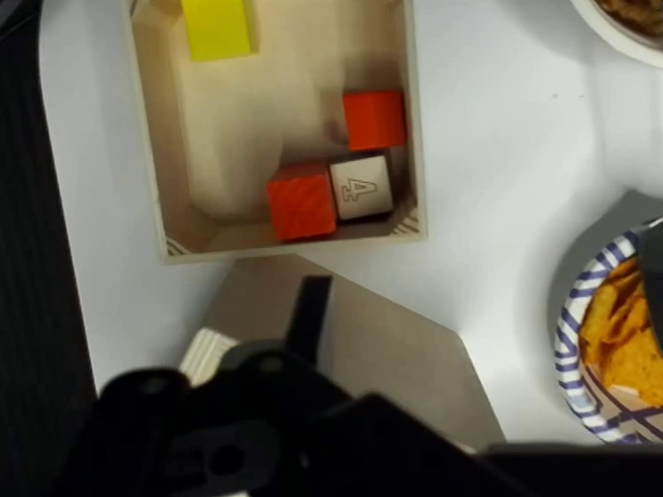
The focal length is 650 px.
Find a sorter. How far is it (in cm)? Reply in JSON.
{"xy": [386, 349], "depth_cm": 31.7}
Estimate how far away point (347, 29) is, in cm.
35.5
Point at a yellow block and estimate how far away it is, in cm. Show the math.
Position in the image: (216, 25)
Opposite edges: (186, 29), (254, 20)
Span in pixels = sqrt((254 - 186)**2 + (29 - 20)**2) = 69 px
Actual span ~ 3.3 cm
Depth = focal length * actual span / span in pixels = 650 * 3.3 / 69 = 31.1 cm
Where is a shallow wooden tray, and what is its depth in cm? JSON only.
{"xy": [269, 107], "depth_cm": 36.3}
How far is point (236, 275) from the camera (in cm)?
31.4
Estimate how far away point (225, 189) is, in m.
0.372
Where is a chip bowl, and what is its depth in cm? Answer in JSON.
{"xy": [569, 340], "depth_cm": 36.5}
